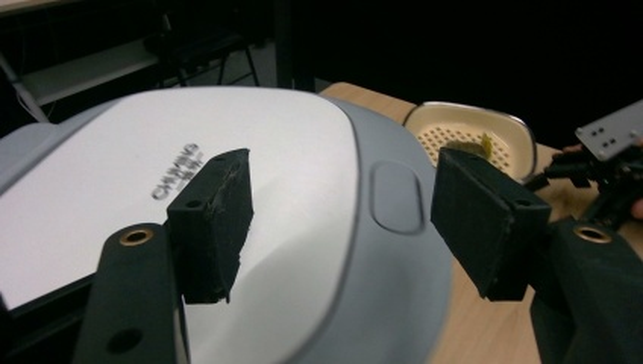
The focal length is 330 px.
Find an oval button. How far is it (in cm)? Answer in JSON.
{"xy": [398, 197], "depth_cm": 13.5}
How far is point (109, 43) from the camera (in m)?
1.829
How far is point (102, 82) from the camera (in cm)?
175.0
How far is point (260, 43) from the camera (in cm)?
214.1
